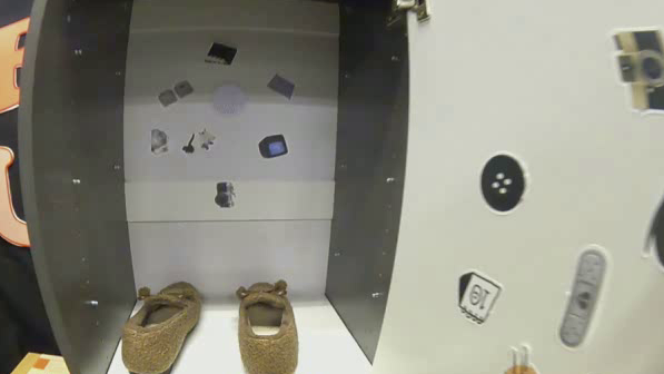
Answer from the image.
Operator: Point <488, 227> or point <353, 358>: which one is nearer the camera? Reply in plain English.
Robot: Point <488, 227> is closer.
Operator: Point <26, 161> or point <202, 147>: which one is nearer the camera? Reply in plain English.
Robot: Point <26, 161> is closer.
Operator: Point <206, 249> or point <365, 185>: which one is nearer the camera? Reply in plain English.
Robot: Point <365, 185> is closer.
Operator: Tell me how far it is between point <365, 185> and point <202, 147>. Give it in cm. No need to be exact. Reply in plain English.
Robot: That's roughly 27 centimeters.
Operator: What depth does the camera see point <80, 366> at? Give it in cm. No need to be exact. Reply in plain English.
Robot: Roughly 26 centimeters.
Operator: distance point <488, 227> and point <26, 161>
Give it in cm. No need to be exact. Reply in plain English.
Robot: approx 35 centimeters
